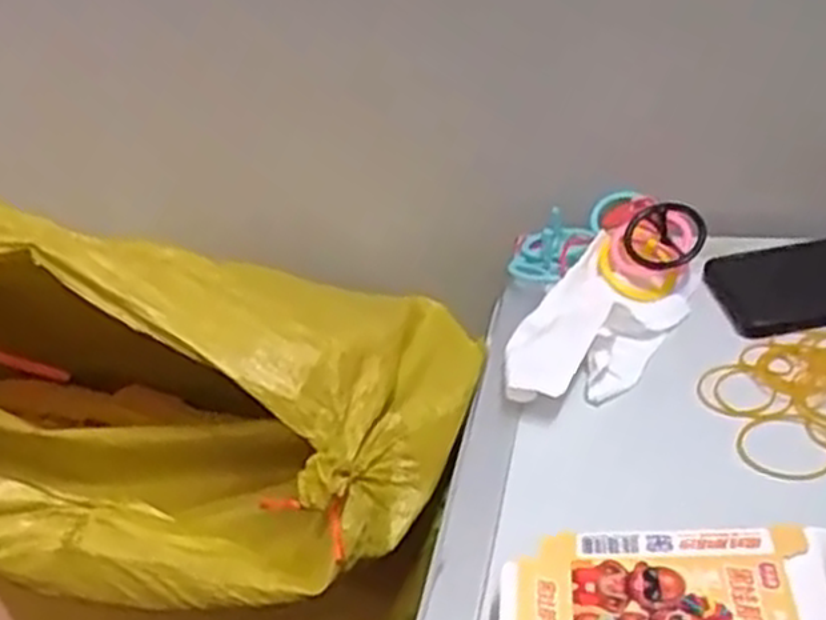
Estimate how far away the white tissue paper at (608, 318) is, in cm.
58.3
